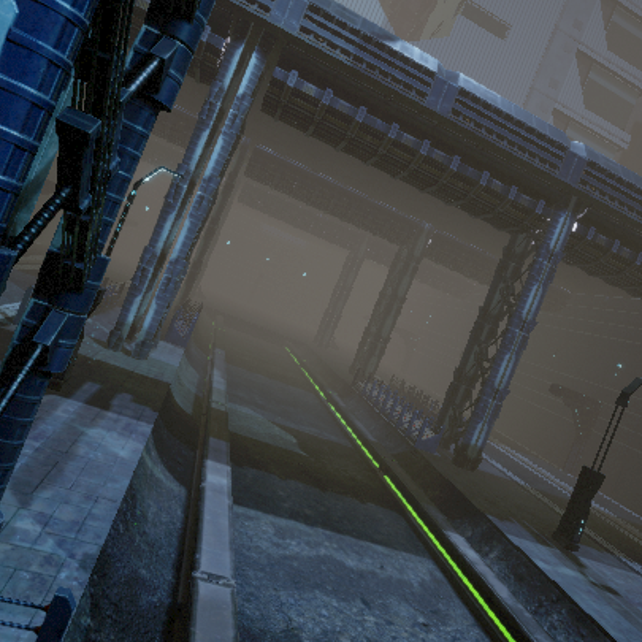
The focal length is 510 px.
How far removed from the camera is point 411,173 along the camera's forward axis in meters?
19.8

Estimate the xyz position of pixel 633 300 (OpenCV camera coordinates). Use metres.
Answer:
(20.07, -1.35, 31.53)

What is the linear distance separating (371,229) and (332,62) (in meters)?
17.8

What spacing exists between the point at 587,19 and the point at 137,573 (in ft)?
187

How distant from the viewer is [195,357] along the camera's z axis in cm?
2592

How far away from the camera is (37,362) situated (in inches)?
209

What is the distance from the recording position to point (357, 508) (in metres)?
15.0

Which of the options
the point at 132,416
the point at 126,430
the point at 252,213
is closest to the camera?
the point at 126,430

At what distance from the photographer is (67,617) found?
4.04m

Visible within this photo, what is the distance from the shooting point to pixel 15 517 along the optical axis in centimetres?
692

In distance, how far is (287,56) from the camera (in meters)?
17.2

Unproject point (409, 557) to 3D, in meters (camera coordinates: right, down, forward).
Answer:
(2.31, 6.05, 13.08)

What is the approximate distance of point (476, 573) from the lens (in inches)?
466

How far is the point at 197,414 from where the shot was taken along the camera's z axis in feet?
58.3

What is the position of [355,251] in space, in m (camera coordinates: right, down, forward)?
(3.69, -7.23, 51.84)

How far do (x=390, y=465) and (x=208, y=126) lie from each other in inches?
526

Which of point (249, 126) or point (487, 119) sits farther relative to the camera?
point (249, 126)

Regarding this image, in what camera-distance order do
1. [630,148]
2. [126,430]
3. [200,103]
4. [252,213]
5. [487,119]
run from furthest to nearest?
1. [252,213]
2. [630,148]
3. [200,103]
4. [487,119]
5. [126,430]

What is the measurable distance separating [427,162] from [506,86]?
33.1 metres

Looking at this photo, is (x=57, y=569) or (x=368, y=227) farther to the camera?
(x=368, y=227)

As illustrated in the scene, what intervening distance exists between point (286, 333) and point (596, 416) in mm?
29047

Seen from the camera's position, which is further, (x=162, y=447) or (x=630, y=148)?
(x=630, y=148)

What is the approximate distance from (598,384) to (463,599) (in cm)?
2544
